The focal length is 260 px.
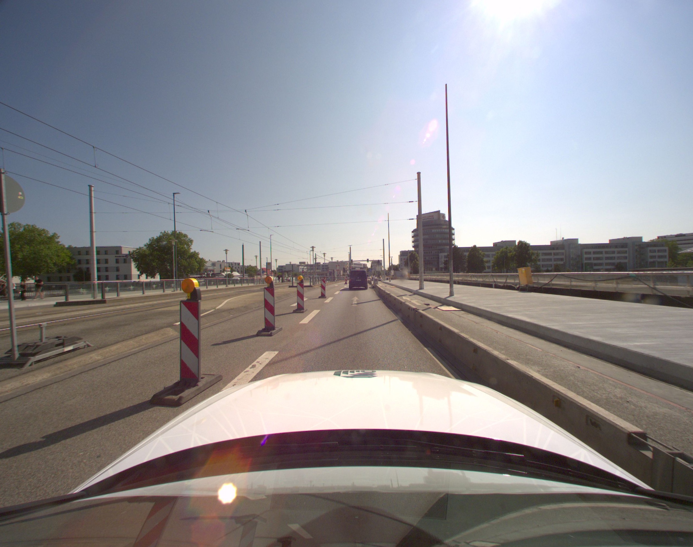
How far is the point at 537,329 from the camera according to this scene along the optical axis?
21.6ft

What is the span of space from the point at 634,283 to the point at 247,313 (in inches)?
592

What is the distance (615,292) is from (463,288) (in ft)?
30.3

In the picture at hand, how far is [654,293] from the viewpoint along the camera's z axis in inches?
369

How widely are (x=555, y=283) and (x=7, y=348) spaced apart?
19.9 m

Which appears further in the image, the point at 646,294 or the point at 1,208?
the point at 646,294

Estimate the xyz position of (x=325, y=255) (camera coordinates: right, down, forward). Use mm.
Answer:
(-3992, -2463, 39621)

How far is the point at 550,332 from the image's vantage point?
6.15m

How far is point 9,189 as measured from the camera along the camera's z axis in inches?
160

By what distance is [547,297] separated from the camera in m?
12.0

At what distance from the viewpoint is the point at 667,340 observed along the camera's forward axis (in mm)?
4714

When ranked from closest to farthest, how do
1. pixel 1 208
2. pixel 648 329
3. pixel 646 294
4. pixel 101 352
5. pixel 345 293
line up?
1. pixel 1 208
2. pixel 101 352
3. pixel 648 329
4. pixel 646 294
5. pixel 345 293

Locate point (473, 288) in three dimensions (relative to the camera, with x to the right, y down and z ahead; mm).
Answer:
(9406, 1219, 20029)

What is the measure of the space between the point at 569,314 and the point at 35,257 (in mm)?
121038

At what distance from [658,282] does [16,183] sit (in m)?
17.1

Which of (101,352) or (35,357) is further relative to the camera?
(101,352)

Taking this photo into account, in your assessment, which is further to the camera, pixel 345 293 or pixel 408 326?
pixel 345 293

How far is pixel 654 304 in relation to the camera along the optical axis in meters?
9.33

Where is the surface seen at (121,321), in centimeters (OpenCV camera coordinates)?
(-677, 145, 763)

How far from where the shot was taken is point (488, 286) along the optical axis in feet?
69.1

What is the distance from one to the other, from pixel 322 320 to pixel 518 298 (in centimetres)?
947

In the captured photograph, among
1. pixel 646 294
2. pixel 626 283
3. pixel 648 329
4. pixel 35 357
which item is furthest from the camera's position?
pixel 626 283

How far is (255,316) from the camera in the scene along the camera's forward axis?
30.7 ft
